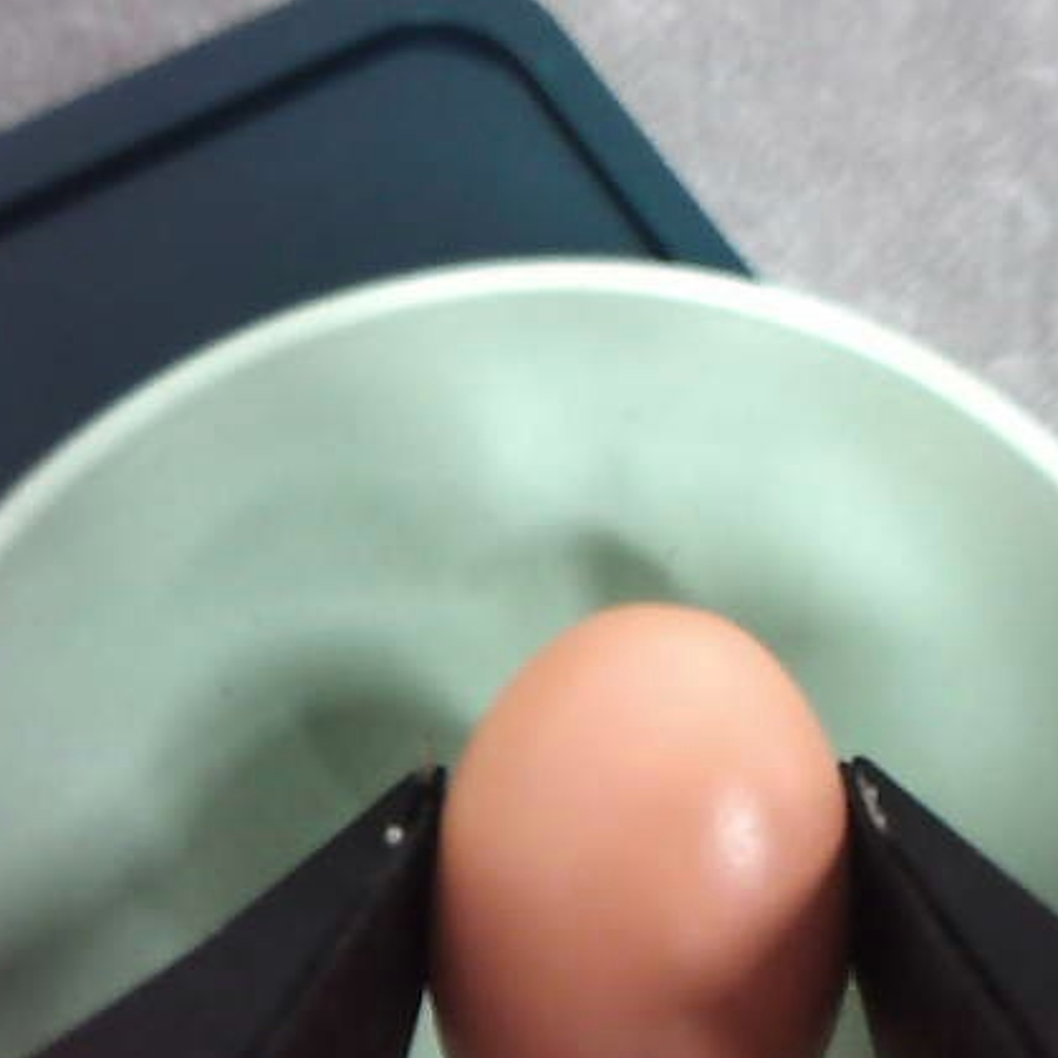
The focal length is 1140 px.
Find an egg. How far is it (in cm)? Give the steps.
Pixel: (645, 897)
Opposite edges: (438, 867), (844, 867)
Span in the image = 844 - 438 = 406 px
Real span ≈ 3.9 cm
Distance from the camera = focal length × real span / span in the image = 1140 × 3.9 / 406 = 11.0 cm
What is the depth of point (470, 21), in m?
0.195
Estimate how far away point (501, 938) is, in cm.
10.6
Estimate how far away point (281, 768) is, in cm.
15.0
